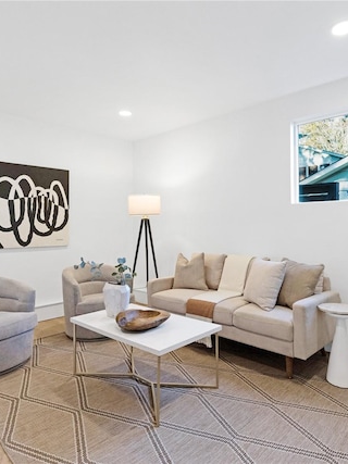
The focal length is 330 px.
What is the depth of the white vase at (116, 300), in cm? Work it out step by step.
Opposite edges: (115, 284), (115, 318)
True size ≈ 28.2 cm
Size in the image = 318 - 284 = 34 px
Distance from the camera = focal length * true size / size in the image = 330 * 28.2 / 34 = 273.7 cm
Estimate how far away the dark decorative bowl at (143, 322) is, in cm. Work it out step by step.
Opposite edges: (115, 318), (168, 318)
True size ≈ 39.8 cm
Size in the image = 168 - 115 = 53 px
Distance from the camera = focal length * true size / size in the image = 330 * 39.8 / 53 = 247.8 cm
